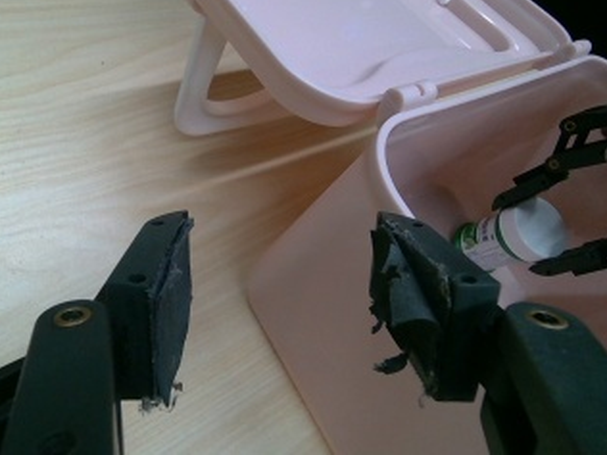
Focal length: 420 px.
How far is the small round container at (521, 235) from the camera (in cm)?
26.0
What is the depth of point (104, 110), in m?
0.25
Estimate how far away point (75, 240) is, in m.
0.21
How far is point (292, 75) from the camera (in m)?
0.14
